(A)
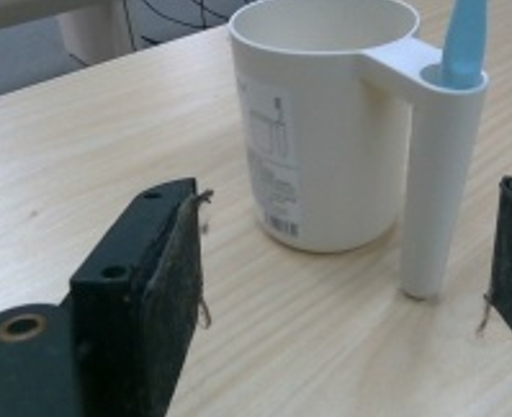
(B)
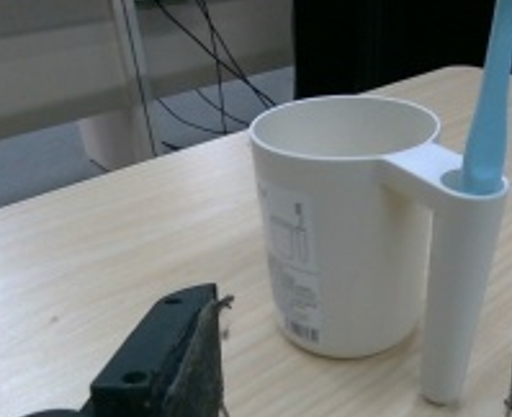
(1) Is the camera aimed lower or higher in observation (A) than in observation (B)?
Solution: Lower.
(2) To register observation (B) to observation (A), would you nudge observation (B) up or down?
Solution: Up.
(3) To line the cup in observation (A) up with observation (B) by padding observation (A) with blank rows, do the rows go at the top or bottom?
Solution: Top.
